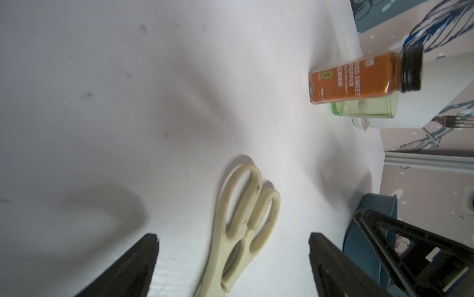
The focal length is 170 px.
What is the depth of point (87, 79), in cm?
8.4
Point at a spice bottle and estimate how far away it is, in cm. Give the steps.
Pixel: (387, 73)
Opposite edges: (363, 59), (371, 97)
Apparent size = √((371 - 363)² + (97 - 59)²) = 39 px
Real size ≈ 4.1 cm
Depth = focal length × real size / apparent size = 170 × 4.1 / 39 = 17.9 cm
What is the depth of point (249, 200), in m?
0.155
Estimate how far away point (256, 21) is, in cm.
16.0
